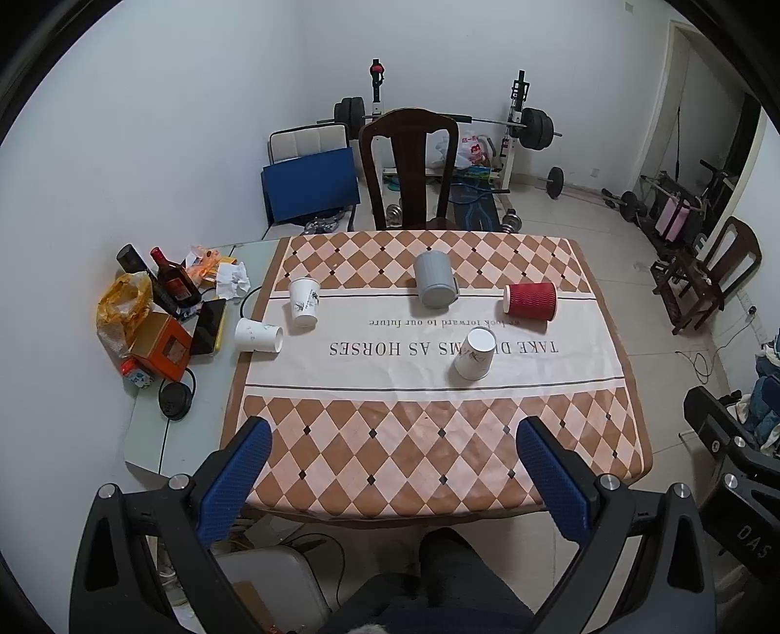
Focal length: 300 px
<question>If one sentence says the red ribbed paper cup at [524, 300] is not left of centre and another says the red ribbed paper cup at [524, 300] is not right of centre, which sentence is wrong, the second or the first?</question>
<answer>The second.</answer>
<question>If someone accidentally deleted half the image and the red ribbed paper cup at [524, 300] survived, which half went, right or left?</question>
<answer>Left.</answer>
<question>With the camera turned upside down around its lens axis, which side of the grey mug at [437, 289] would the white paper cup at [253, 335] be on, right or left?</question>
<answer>Right.</answer>
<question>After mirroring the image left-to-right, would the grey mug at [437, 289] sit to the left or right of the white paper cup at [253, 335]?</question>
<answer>Left.</answer>
